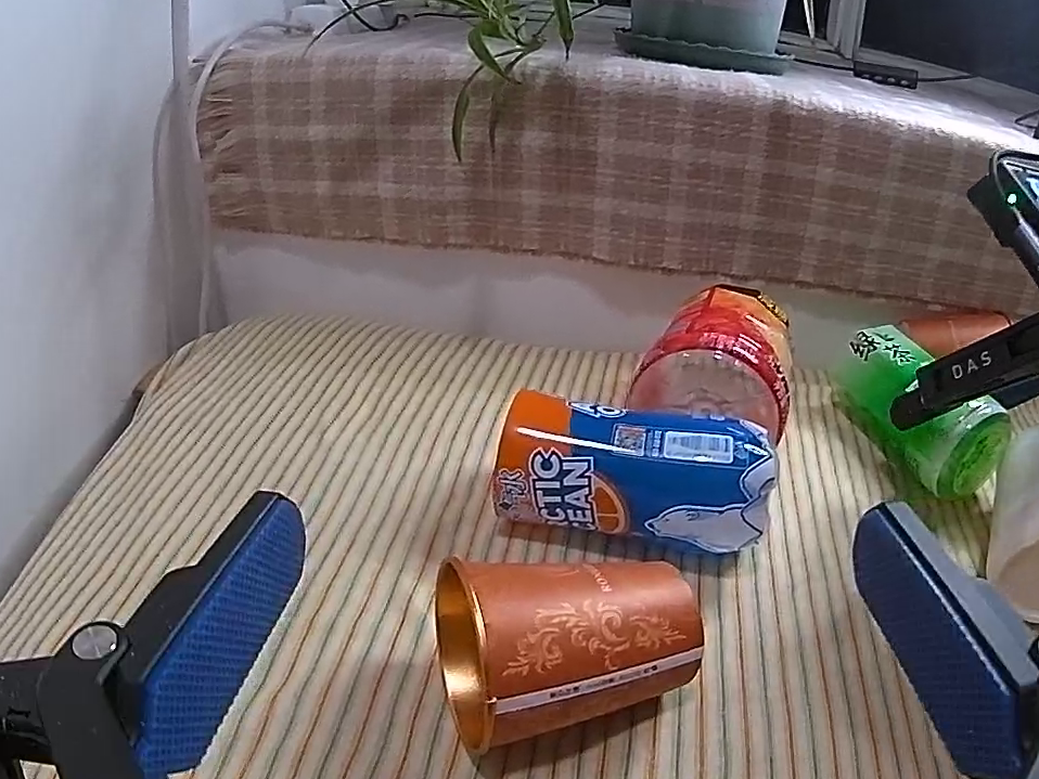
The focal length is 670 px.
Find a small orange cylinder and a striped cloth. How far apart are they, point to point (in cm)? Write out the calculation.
Small orange cylinder: at (541, 649), depth ≈ 18.9 cm
Striped cloth: at (818, 179), depth ≈ 41.5 cm
Gap in the image plane ≈ 26.0 cm
Depth gap = 41.5 - 18.9 = 22.6 cm
Total distance = √(gap in the image plane² + depth gap²) = √(26.0² + 22.6²) = 34.4 cm
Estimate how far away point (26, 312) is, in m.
0.297
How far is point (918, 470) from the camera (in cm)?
34.6
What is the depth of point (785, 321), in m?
0.390
